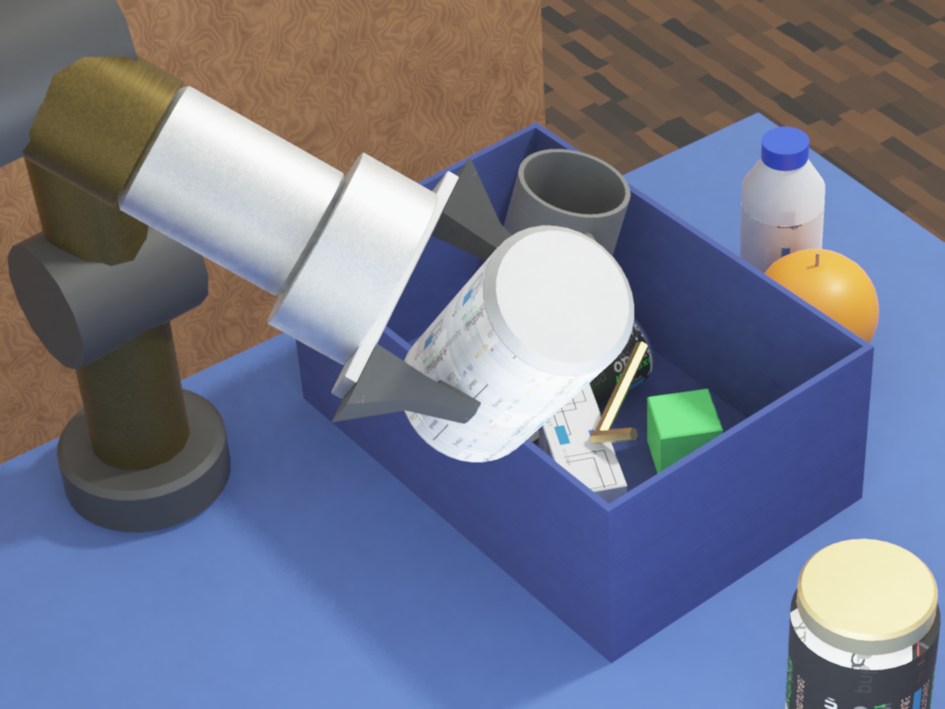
<question>If you measured straight from the jar at [863, 629] to the hex key at [616, 401] with a ruler, what would you get?
a. 1.4 feet
b. 1.0 feet</question>
<answer>b.</answer>
<question>What is the depth value of the jar at [863, 629]?
a. 3.7 feet
b. 1.8 feet
c. 2.6 feet</question>
<answer>a.</answer>
<question>Give the depth of the hex key at [616, 401] relative to the camera.
a. 4.5 feet
b. 8.3 feet</question>
<answer>a.</answer>
<question>How far is the bottle at [781, 201] away from the block at [680, 425]?
a. 0.6 feet
b. 0.3 feet</question>
<answer>a.</answer>
<question>What is the Euclidean distance between pixel [707, 387] and pixel [594, 457]?
a. 0.7 feet
b. 0.4 feet
c. 1.0 feet
d. 0.3 feet</question>
<answer>b.</answer>
